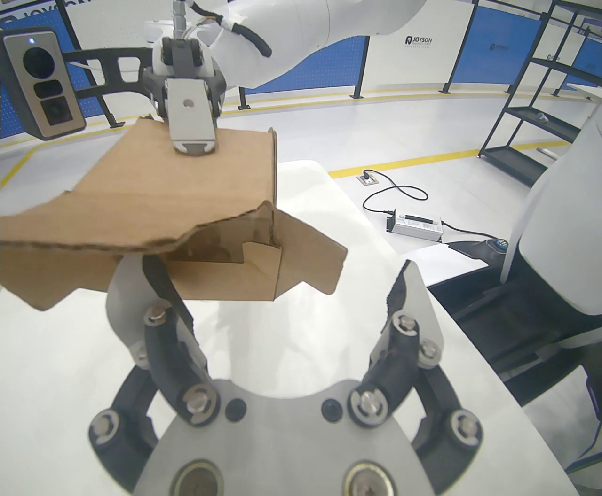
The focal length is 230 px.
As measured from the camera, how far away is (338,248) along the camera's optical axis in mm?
89

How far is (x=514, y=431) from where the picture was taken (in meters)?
0.195

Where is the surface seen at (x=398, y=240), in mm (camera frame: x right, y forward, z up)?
(603, 1213, 62)

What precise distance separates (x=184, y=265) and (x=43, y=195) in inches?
89.28

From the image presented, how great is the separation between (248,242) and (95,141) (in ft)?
9.777

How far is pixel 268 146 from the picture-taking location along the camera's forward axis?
12.1cm

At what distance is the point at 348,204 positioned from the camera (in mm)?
453

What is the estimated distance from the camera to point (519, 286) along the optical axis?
0.519 metres

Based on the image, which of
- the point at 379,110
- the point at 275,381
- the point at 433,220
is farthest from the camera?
the point at 379,110

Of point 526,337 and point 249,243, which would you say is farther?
point 526,337

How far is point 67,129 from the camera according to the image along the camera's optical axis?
0.146 m

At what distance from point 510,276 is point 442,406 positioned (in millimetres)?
699

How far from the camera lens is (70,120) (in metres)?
0.145

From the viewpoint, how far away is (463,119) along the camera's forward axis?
2.361 meters

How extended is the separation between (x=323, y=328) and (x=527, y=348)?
607mm

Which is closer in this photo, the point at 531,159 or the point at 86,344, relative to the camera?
the point at 86,344

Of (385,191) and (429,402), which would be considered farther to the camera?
(385,191)

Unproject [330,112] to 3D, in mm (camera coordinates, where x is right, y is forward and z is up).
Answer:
(488, 2523, 1593)

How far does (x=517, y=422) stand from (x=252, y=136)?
0.355 meters

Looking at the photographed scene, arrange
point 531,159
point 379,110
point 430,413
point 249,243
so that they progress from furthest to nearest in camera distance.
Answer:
1. point 379,110
2. point 531,159
3. point 249,243
4. point 430,413

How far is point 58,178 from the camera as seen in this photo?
167.4cm

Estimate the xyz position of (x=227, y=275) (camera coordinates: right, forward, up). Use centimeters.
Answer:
(-3.2, 12.2, -1.3)

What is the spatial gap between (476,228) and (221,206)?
164.5 cm
